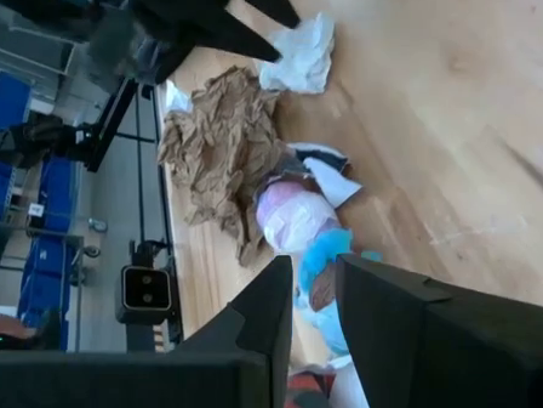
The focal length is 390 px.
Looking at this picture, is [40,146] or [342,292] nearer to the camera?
[342,292]

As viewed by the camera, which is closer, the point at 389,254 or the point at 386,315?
the point at 386,315

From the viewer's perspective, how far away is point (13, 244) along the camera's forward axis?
3459 mm

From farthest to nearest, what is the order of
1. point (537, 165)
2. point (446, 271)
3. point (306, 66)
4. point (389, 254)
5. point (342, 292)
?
1. point (306, 66)
2. point (389, 254)
3. point (446, 271)
4. point (537, 165)
5. point (342, 292)

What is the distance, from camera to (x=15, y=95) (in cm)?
368.5

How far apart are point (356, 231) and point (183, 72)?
0.372m

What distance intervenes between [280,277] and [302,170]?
152 mm

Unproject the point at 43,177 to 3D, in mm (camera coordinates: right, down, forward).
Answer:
(-2154, -246, 3707)

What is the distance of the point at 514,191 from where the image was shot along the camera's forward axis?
6.33 inches

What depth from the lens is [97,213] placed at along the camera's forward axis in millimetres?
3872

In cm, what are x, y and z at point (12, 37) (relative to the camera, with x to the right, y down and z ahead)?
(-268.3, -172.9, 405.8)

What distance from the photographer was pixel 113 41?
0.203 m

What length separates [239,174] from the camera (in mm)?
285

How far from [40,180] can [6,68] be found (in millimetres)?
1280

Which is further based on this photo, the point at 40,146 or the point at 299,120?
the point at 40,146

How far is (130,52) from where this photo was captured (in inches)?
8.22

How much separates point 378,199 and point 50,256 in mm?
3617

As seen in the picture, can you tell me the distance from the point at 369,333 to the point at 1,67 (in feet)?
16.345

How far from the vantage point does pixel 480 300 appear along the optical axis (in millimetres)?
62

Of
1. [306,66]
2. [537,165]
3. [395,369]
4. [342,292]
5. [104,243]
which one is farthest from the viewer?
[104,243]

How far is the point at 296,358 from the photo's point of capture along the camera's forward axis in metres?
0.234

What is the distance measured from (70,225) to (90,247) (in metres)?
0.272

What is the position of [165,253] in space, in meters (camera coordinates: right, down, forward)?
(-0.112, 0.052, 0.417)
